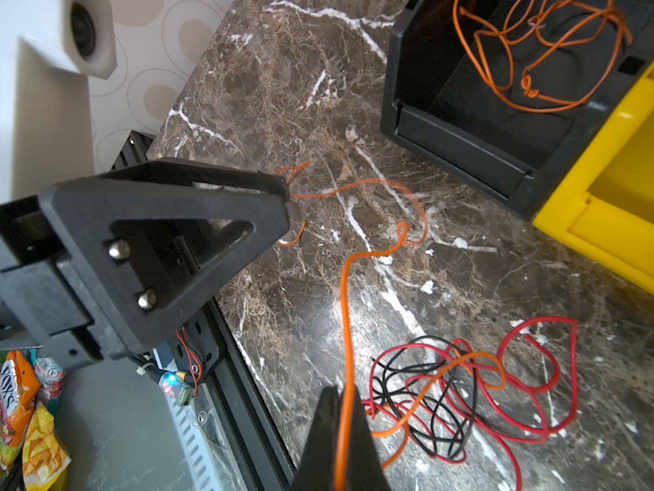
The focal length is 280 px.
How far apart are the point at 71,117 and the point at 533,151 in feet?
0.850

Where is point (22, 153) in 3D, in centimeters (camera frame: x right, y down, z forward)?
(-11.6, -3.3, 11.1)

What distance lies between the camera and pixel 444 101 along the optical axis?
21.5 cm

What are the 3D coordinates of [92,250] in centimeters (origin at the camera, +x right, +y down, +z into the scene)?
(-8.0, 0.1, 9.8)

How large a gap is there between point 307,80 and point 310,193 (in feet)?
0.395

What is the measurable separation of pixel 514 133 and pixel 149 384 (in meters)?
0.472

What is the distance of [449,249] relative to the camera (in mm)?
203

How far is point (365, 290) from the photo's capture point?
234 millimetres

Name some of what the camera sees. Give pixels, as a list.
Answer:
- orange cable (345, 298)

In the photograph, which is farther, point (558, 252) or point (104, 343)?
point (558, 252)

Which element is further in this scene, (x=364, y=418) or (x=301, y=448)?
(x=301, y=448)

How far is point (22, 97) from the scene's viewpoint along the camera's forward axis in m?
0.105

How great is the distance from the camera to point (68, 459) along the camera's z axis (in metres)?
0.408

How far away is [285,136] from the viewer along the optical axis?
0.305 meters

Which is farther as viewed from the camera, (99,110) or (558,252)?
(99,110)

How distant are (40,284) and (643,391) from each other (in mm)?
284

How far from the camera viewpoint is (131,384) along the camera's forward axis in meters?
0.390

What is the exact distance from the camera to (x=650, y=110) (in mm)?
98
